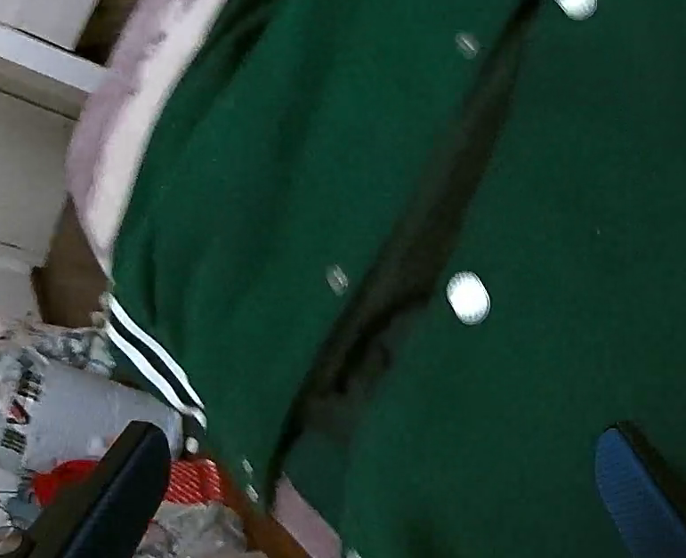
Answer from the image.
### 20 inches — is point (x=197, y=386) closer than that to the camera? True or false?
True.

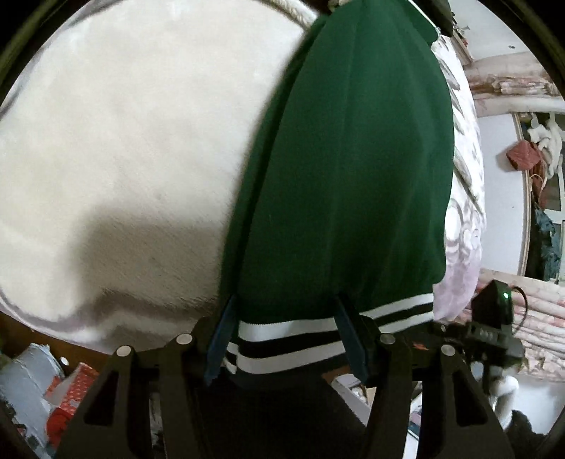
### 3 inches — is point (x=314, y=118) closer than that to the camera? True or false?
False.

